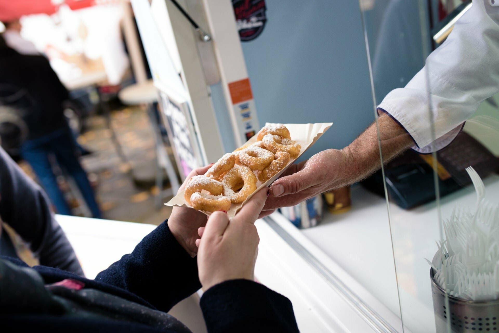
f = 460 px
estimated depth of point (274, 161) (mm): 664
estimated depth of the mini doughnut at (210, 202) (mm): 600
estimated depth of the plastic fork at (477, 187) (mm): 512
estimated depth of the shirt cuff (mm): 630
